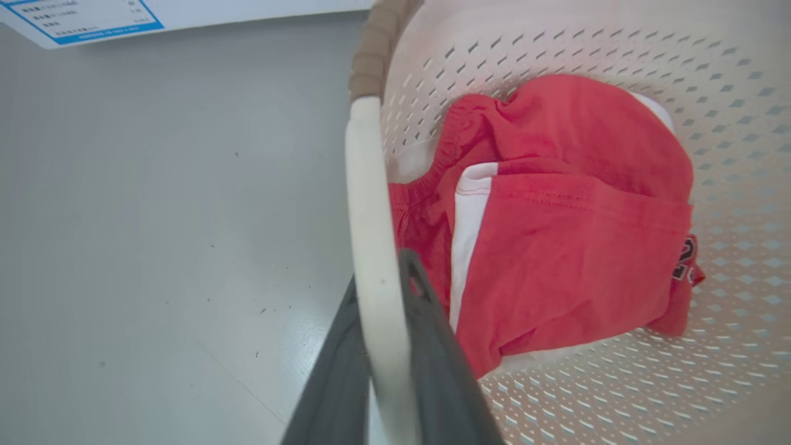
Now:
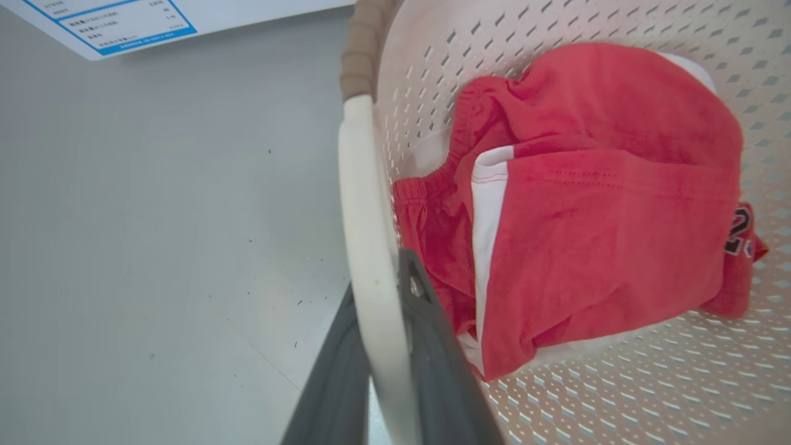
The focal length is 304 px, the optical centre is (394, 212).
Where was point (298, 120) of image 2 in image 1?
[282, 113]
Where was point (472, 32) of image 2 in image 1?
[469, 51]
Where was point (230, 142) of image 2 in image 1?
[206, 127]
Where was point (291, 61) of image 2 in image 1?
[280, 52]
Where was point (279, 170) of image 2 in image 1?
[257, 162]
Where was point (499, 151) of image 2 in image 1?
[484, 167]
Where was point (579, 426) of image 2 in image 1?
[542, 431]
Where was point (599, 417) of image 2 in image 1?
[559, 423]
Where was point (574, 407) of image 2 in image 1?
[536, 413]
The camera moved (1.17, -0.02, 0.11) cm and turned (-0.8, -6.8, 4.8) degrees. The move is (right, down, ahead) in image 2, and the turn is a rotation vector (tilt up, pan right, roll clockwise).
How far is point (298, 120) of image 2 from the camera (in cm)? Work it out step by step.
Same point in image 1: (282, 113)
Lens distortion: small
With the camera's turn undone = (282, 113) rotated by (0.8, 6.8, -4.8) degrees = (313, 120)
Parallax in x = 313 − 298 = 15 px
Pixels from centre = 313 − 394 = -81 px
Depth = (focal length × move right − pixels from centre × move ahead) ÷ parallax = (304 × 1.17 − (-81) × 0.11) ÷ 15 = (355.68 − (-8.91)) ÷ 15 = 364.59 ÷ 15 = 24.3 cm
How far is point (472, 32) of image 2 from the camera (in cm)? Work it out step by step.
Same point in image 1: (469, 51)
Lens distortion: small
With the camera's turn undone = (469, 51) rotated by (0.8, 6.8, -4.8) degrees = (495, 32)
Parallax in x = 495 − 472 = 23 px
Pixels from centre = 495 − 394 = 101 px
Depth = (focal length × move right − pixels from centre × move ahead) ÷ parallax = (304 × 1.17 − 101 × 0.11) ÷ 23 = (355.68 − 11.11) ÷ 23 = 344.57 ÷ 23 = 15.0 cm
